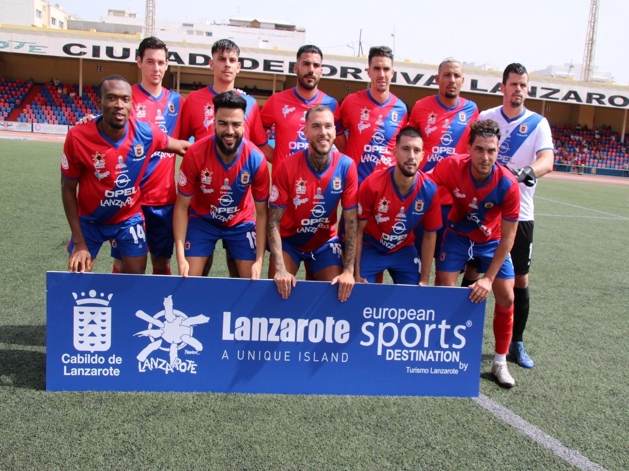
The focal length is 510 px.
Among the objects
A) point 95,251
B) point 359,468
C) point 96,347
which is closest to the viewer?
point 359,468

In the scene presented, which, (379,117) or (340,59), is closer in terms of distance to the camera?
(379,117)

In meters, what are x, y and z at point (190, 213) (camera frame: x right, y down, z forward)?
(-0.98, -0.17, 4.04)

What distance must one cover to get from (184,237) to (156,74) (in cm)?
150

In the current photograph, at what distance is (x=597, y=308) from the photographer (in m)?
5.59

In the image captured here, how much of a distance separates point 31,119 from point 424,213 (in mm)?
34037

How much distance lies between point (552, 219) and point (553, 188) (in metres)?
8.36

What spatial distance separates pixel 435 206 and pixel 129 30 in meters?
60.4

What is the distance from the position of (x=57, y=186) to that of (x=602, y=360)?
10.6 metres

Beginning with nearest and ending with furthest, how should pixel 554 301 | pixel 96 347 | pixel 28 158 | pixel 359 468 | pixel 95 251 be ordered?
pixel 359 468 → pixel 96 347 → pixel 95 251 → pixel 554 301 → pixel 28 158

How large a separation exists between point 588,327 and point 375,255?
2.52 metres

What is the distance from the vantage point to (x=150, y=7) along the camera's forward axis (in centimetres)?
6794

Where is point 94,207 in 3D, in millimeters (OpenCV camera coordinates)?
(-1609, -206, 3746)

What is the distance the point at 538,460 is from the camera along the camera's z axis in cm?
284

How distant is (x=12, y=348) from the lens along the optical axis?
3.81 meters

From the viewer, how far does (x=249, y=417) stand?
3.11 m

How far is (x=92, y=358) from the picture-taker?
334cm

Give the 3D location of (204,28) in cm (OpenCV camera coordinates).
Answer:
(-1275, -2402, 5919)

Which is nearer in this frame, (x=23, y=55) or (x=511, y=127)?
(x=511, y=127)

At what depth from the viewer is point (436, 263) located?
161 inches

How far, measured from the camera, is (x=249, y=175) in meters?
3.78

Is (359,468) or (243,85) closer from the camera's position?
(359,468)

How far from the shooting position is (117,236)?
392 centimetres
